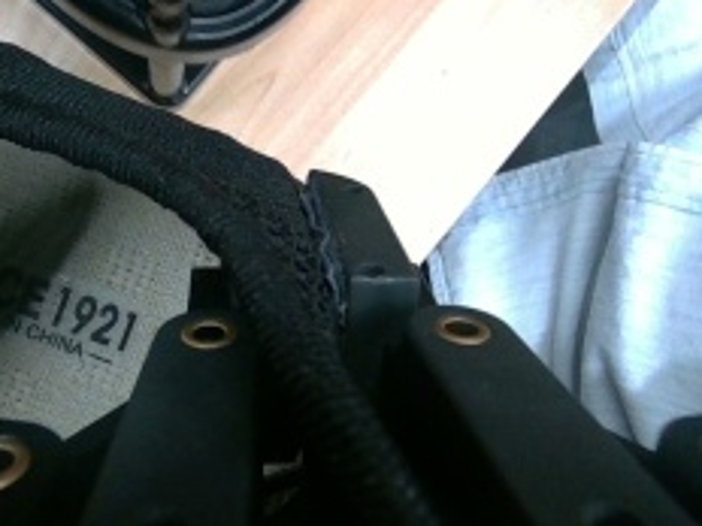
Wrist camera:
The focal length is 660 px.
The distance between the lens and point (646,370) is 15.5 inches.
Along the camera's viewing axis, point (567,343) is 16.6 inches out.
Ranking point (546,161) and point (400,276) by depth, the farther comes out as point (546,161).
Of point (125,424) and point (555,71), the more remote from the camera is point (555,71).
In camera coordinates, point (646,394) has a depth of 15.5 inches.
